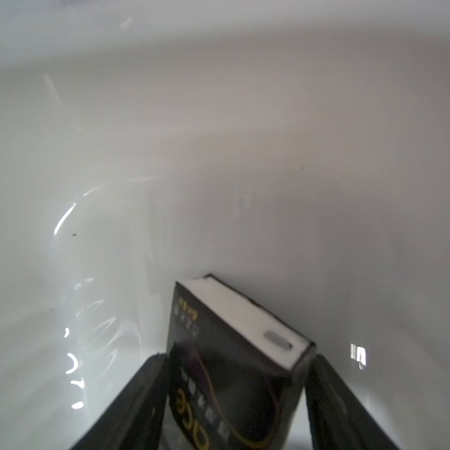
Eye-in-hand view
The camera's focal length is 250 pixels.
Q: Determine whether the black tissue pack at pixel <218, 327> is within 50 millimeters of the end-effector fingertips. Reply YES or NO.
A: YES
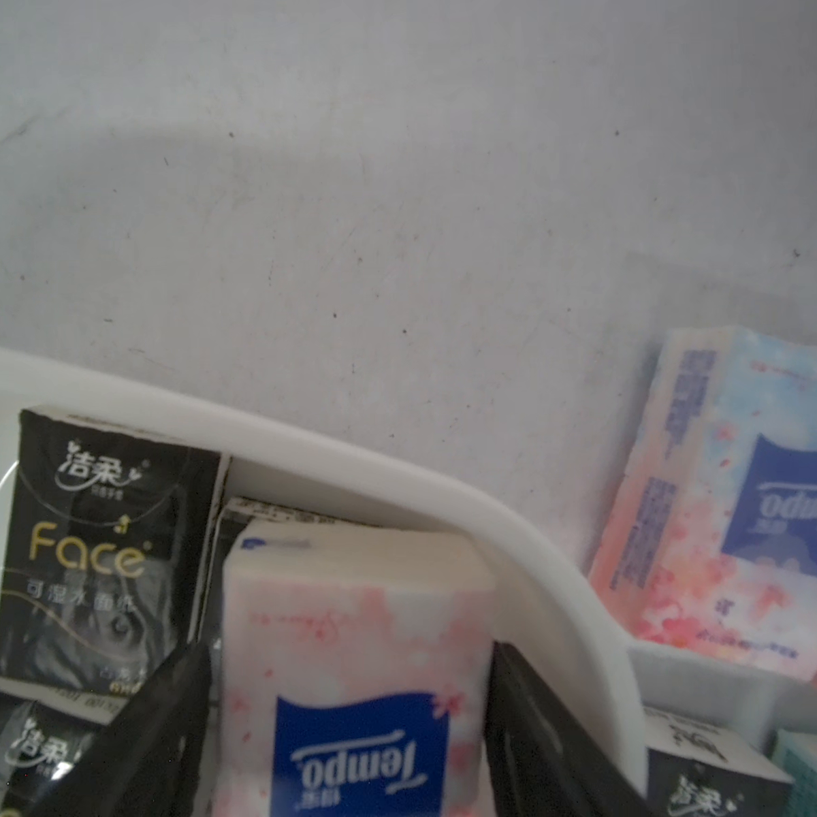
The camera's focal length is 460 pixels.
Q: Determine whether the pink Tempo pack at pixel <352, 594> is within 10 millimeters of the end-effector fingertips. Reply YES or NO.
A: NO
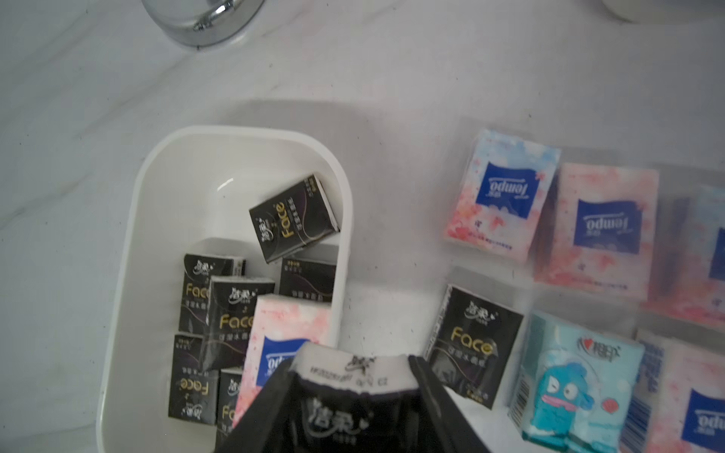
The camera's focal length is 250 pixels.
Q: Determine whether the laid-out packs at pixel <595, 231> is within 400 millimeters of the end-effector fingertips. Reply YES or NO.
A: YES
